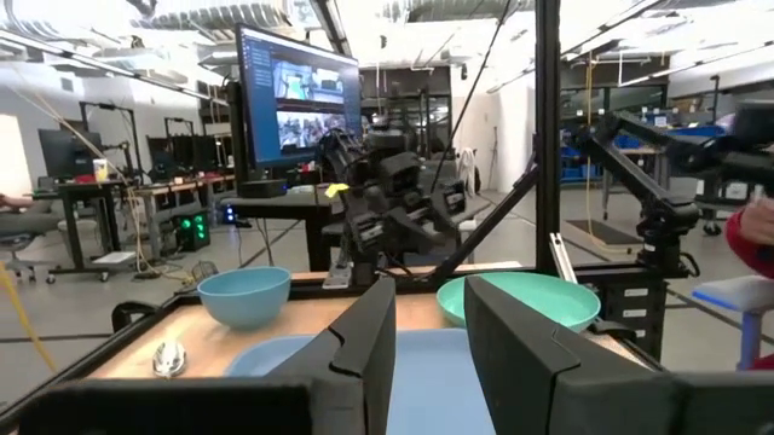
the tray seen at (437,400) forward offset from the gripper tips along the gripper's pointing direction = 10in
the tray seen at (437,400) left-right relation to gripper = Right
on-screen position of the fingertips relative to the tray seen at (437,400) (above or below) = Above
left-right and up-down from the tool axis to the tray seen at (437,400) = 2in to the right / 11in down
